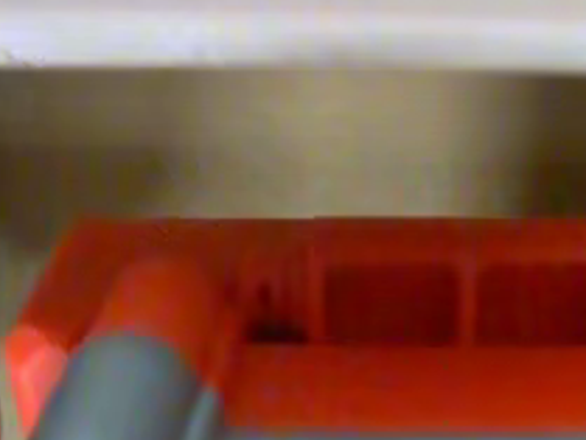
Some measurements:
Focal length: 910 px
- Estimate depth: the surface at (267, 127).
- roughly 15.3 cm
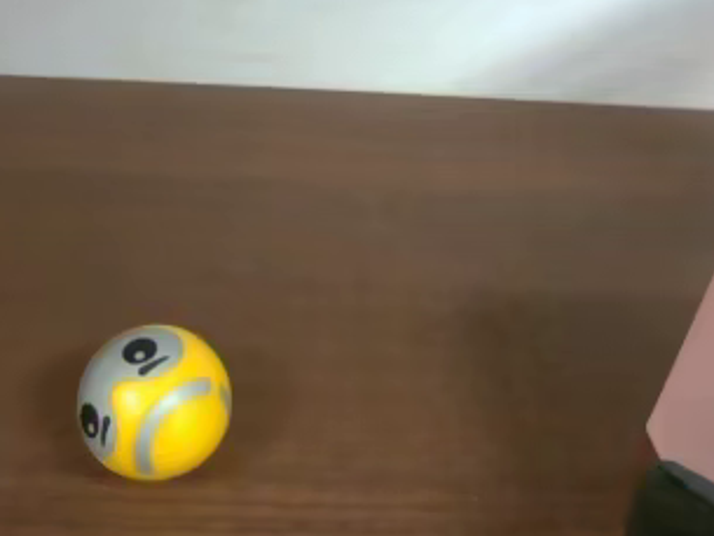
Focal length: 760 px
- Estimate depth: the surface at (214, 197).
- roughly 46.6 cm
